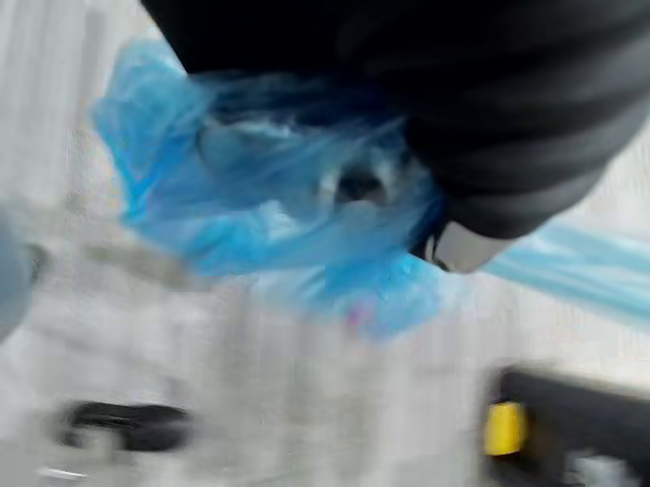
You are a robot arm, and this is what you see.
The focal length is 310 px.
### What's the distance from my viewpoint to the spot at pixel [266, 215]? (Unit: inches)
roughly 4.4 inches

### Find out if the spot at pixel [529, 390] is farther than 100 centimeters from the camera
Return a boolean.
false

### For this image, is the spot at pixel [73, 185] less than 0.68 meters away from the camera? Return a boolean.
true

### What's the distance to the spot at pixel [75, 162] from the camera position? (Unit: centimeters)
roughly 49.6 centimeters

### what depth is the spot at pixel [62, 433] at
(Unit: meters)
roughly 0.453 meters

